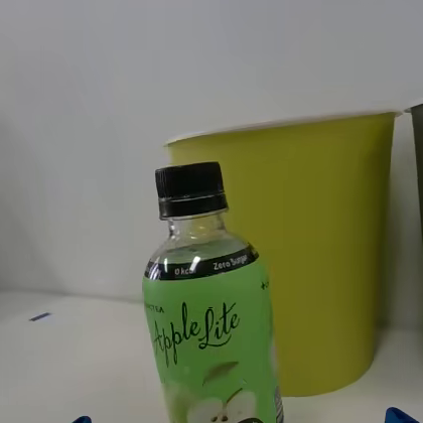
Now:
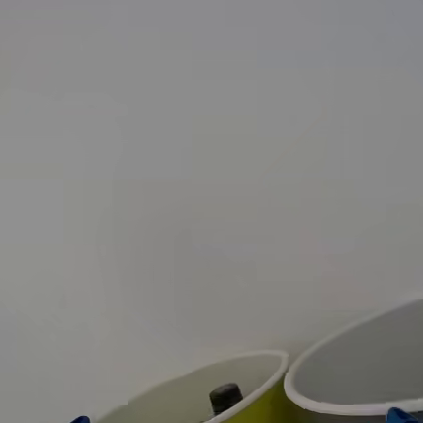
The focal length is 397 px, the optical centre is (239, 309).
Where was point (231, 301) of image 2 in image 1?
[343, 57]
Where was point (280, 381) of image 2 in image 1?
[391, 111]
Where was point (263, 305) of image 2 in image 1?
[375, 67]
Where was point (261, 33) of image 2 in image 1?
out of view
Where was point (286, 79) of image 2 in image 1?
out of view
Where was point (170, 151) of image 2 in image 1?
out of view
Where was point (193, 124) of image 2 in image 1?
out of view
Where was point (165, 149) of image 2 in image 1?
out of view
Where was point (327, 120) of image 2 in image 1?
out of view
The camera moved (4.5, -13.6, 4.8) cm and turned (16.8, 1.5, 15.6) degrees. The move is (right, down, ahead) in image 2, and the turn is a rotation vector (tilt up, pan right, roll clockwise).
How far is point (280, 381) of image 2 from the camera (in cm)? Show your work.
Same point in image 1: (391, 111)
Lens distortion: small
Without the rotation = (391, 111) rotated by (-16.8, -1.5, -15.6) degrees = (327, 213)
Parallax in y = 213 - 381 = -168 px
Pixels from centre = 213 - 309 = -96 px
Depth = (focal length · move down - pixels from centre · move ahead) / parallax = (397 · (-13.6) - (-96) · 4.8) / (-168) = (-5399.2 - (-460.8)) / (-168) = -4938.4 / (-168) = 29.4 cm
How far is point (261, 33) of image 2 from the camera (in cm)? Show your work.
Same point in image 1: out of view, so can't triangulate
Estimated depth ≈ 31.7 cm
